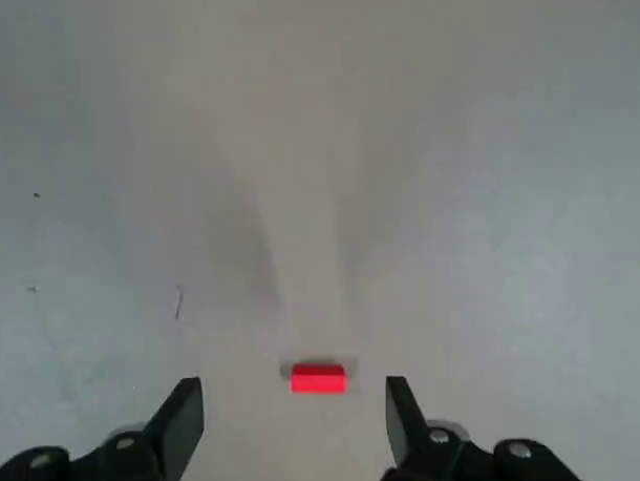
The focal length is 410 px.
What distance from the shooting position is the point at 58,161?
223mm

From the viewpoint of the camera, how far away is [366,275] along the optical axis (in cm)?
23.5

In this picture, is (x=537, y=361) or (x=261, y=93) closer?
(x=261, y=93)

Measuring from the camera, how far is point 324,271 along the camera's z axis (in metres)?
0.234

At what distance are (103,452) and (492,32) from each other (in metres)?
0.244

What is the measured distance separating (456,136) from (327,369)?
5.97 inches

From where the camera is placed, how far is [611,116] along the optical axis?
0.219 m

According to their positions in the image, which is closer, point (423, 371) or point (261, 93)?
point (261, 93)

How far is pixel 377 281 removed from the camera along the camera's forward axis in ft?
0.773

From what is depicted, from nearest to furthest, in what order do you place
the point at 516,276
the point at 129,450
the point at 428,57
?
1. the point at 129,450
2. the point at 428,57
3. the point at 516,276

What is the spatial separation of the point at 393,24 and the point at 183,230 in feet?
0.520

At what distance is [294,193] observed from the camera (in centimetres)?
22.7

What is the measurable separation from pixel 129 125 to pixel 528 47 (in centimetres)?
21.7

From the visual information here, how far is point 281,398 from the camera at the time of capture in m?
0.248

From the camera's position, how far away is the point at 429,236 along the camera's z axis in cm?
23.1

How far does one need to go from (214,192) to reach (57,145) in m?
0.089

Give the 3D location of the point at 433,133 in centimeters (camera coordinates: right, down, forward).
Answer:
(6.2, -5.8, 22.1)

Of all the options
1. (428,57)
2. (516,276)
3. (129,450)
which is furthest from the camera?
(516,276)

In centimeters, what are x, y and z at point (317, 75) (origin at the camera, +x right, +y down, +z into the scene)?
(-0.1, -8.8, 21.6)

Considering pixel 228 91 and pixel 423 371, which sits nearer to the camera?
pixel 228 91

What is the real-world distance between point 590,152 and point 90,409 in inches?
12.98

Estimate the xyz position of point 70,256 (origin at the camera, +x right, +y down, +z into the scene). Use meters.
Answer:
(-0.144, 0.009, 0.232)

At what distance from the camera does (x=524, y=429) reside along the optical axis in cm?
25.2
